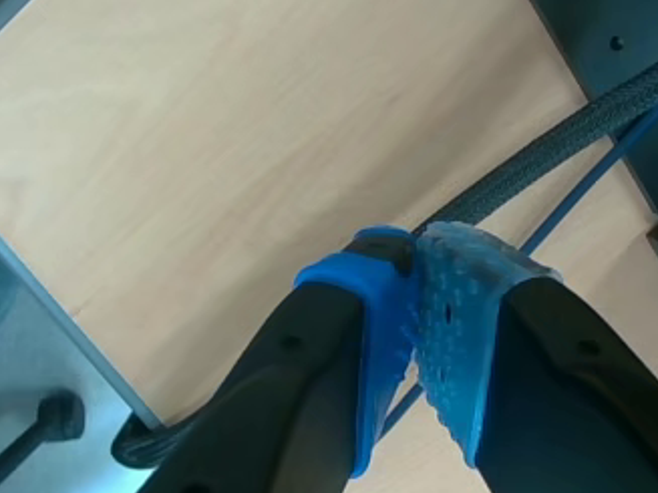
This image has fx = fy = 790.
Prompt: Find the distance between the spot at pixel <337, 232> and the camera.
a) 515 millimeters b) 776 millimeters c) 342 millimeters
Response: c) 342 millimeters

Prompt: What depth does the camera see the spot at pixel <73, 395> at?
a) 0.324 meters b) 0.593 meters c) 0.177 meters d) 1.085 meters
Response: d) 1.085 meters

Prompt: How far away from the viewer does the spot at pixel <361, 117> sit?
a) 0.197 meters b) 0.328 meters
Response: b) 0.328 meters

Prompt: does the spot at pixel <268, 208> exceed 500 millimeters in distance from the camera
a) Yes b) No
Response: b) No

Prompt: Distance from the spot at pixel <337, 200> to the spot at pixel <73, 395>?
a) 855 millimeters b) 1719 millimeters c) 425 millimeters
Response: a) 855 millimeters

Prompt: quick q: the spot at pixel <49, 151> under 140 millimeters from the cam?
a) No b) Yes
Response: a) No

